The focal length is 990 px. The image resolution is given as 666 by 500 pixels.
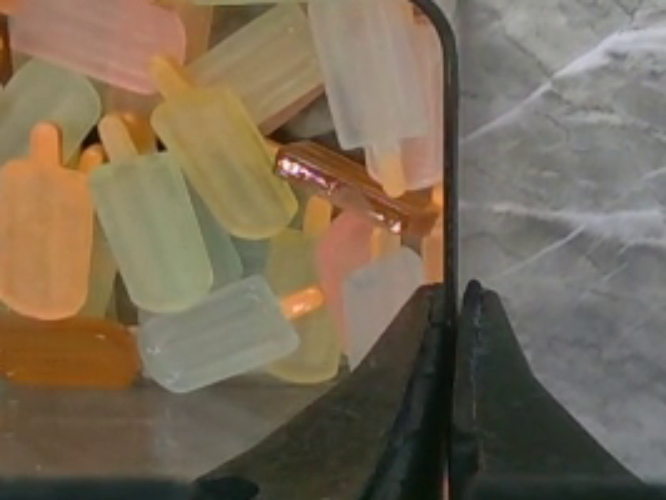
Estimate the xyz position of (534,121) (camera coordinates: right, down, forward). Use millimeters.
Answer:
(36, -23, 174)

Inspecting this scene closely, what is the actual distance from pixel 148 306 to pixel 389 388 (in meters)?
0.093

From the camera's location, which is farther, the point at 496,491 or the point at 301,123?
the point at 301,123

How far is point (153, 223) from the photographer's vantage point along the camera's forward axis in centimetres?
18.0

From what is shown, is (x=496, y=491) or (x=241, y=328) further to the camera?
(x=241, y=328)

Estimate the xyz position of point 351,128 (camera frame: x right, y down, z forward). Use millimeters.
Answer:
(3, -21, 170)

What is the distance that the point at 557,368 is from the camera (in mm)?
187

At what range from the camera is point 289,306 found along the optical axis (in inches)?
7.21

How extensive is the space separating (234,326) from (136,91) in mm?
45

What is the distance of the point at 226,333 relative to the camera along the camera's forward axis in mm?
186

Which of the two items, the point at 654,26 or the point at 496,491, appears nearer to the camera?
the point at 496,491

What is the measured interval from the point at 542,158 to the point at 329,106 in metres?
0.039

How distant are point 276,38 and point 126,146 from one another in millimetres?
32

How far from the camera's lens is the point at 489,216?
0.590 ft

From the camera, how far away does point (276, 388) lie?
0.193 meters

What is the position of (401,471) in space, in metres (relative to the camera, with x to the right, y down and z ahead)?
(0.006, 0.018, 0.083)

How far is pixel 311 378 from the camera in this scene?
19.1cm

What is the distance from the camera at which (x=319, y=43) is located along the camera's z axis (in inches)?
6.66

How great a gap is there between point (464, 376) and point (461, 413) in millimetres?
11

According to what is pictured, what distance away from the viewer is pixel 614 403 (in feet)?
0.615

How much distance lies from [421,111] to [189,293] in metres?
0.053
